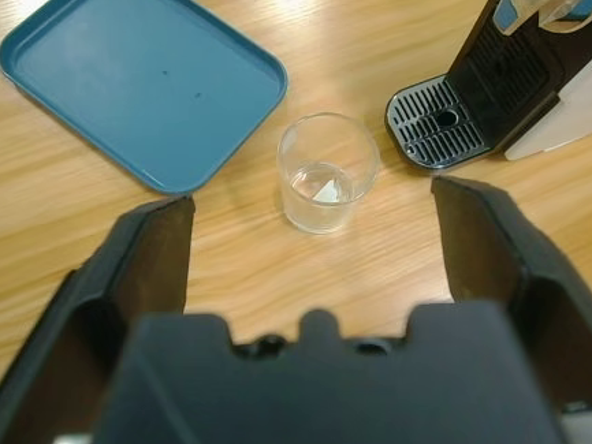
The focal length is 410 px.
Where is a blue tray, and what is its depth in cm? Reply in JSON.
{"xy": [138, 68], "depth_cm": 38.4}
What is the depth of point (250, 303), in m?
0.330
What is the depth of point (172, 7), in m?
0.406
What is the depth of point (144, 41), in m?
0.393
